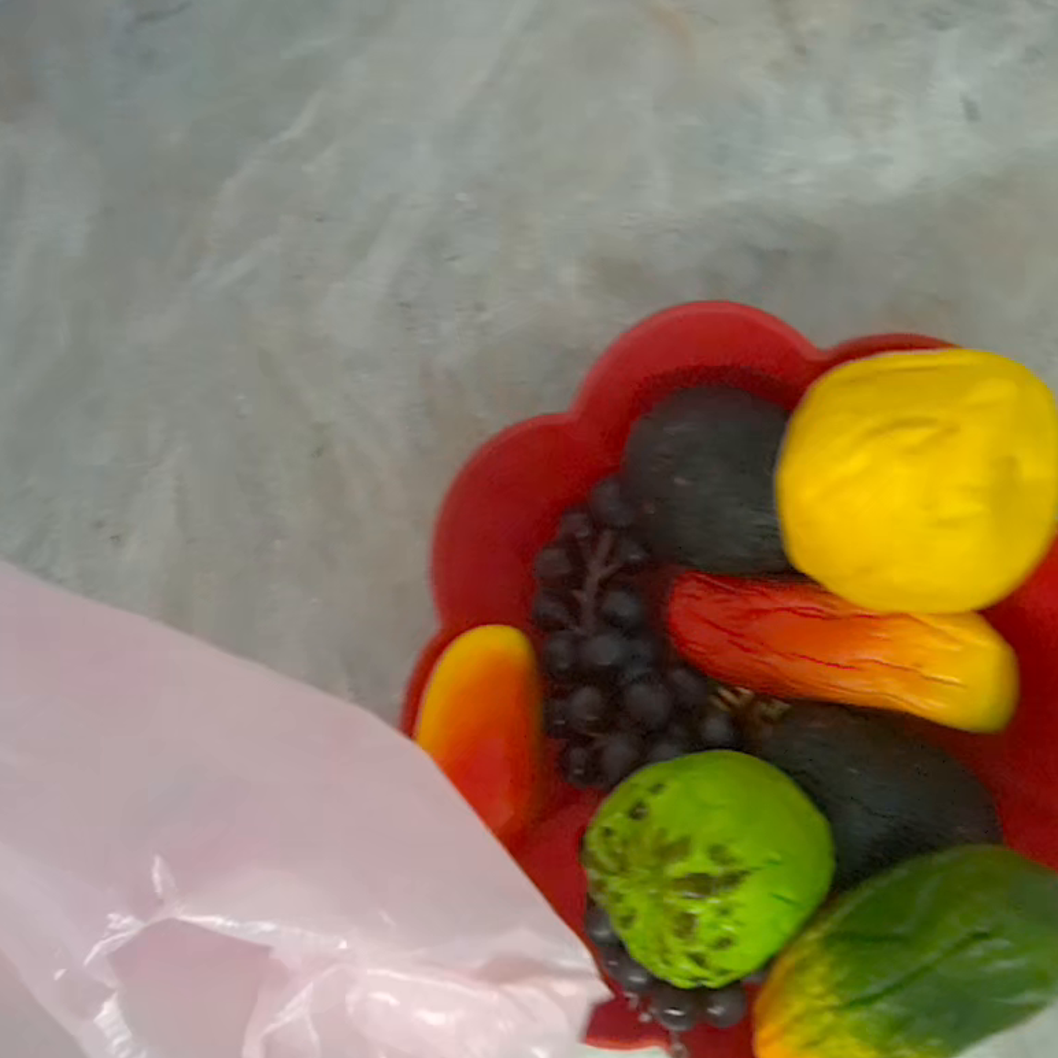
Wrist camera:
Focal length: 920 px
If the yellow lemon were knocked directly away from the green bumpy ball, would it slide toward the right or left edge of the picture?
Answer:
Right.
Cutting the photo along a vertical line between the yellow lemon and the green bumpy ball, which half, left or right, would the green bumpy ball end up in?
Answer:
Left.
